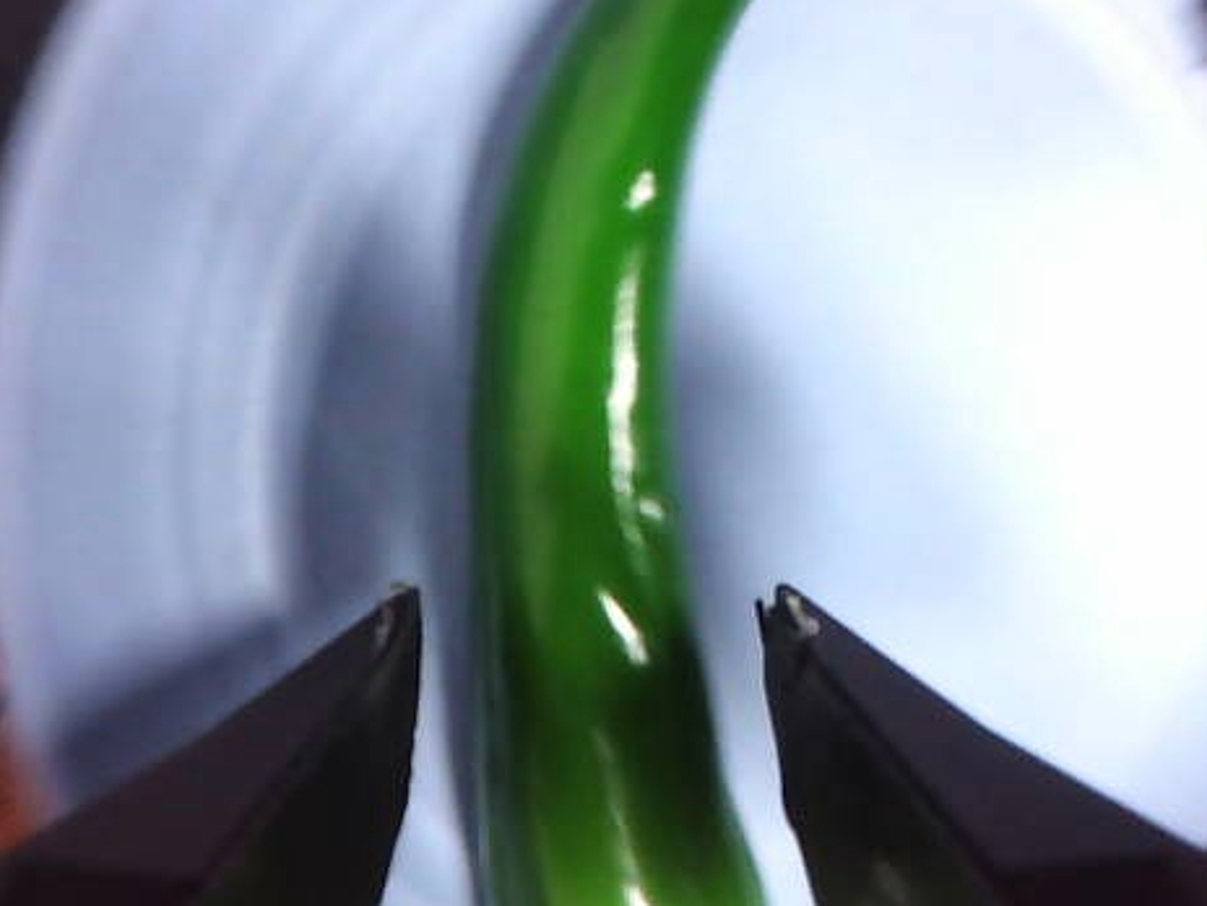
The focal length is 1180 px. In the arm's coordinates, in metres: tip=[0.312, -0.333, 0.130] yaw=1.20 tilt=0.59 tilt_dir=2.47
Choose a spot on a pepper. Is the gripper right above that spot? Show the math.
Pepper: pixel (620, 282)
Spot straight below the gripper: (557, 629)
Error right in the image ~ 0.010 m
Error up in the image ~ 0.049 m
Image right, in the arm's axes = (cos(yaw), sin(yaw)) = (cos(1.20), sin(1.20)) = (0.362, 0.932)
Image up, in the arm's axes = (-sin(yaw), cos(yaw)) = (-0.932, 0.362)
Move = error right * image right + error up * image up = 0.010 * (0.362, 0.932) + 0.049 * (-0.932, 0.362) = (-0.042, 0.027) m
Goal = tip + move = (0.312, -0.333) + (-0.042, 0.027) = (0.270, -0.306) m
Distance to move = sqrt((-0.042)**2 + 0.027**2) = 0.050 m
Lined up (within 0.02 m)? 0.050 >= 0.02, so no
